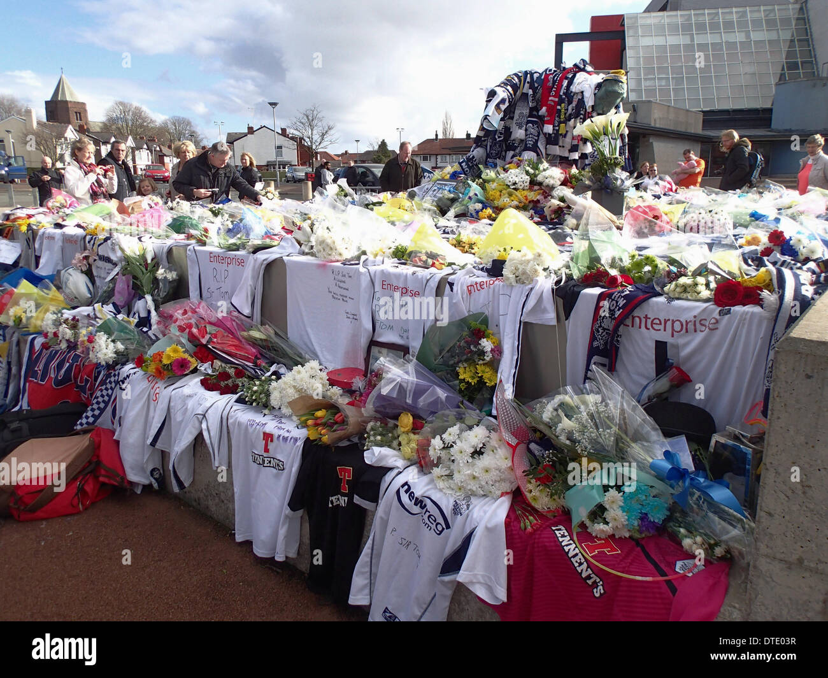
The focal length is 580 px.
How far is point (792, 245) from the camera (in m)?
3.293
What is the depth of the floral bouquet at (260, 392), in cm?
343.9
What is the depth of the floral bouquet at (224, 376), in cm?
370.3
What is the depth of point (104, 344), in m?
4.301
